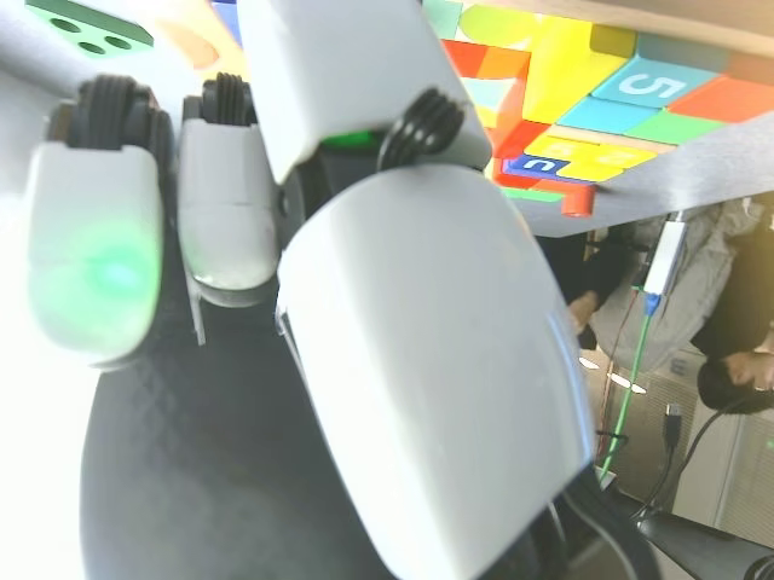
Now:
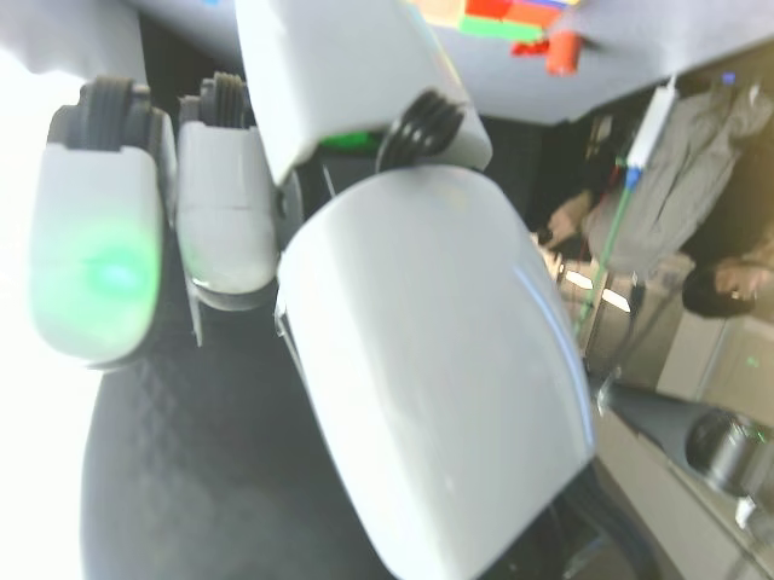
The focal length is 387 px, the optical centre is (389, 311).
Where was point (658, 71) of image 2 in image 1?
[666, 208]
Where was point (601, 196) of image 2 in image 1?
[607, 296]
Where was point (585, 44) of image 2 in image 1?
[599, 190]
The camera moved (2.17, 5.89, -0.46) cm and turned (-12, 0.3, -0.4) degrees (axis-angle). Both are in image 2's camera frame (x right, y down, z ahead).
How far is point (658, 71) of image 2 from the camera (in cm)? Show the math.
Match in image 1: (666, 208)
Lens distortion: too large to triangulate
Depth by eye ~ 38.8 cm
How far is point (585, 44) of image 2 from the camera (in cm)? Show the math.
Match in image 1: (599, 190)
Lens distortion: too large to triangulate
Depth by eye ~ 35.6 cm
